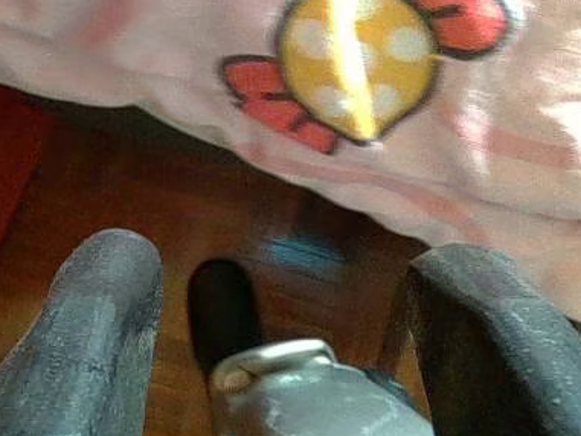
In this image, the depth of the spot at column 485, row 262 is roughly 89 mm.
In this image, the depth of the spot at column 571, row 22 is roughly 214 mm.
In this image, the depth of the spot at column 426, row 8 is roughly 212 mm.
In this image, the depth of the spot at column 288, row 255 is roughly 662 mm.
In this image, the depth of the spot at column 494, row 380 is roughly 71 mm.
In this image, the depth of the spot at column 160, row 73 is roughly 227 mm.
